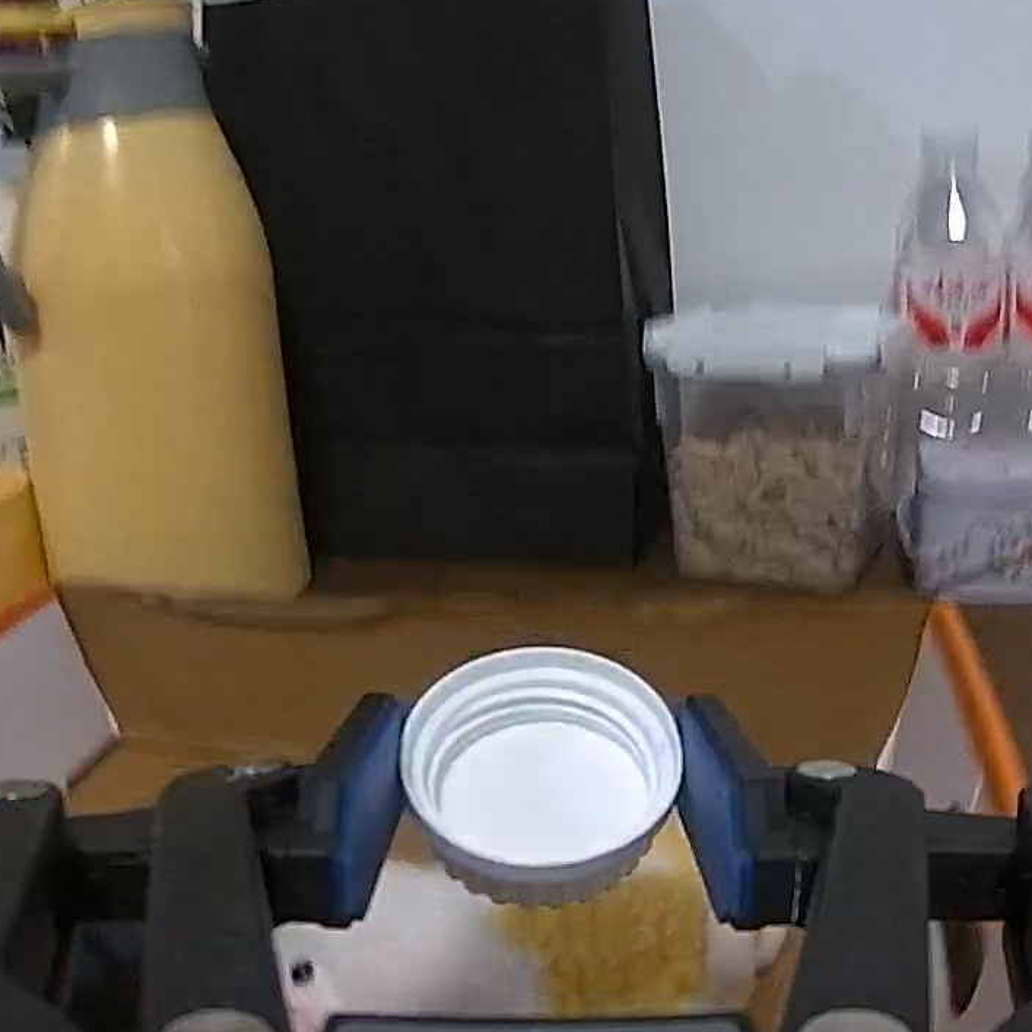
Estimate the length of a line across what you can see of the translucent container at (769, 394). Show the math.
Actual span ≈ 10.3 cm
Opposite edges: (668, 445), (878, 450)
Span in pixels = sqrt((878 - 668)^2 + (450 - 445)^2) = 210 px
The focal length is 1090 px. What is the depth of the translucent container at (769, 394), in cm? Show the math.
Depth = focal length * actual span / span in pixels = 1090 * 10.3 / 210 = 53.5 cm
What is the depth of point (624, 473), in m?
0.552
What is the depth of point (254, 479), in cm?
52.1
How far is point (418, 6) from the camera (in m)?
0.531
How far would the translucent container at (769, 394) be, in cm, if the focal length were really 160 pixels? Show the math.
Depth = focal length * actual span / span in pixels = 160 * 10.3 / 210 = 7.8 cm
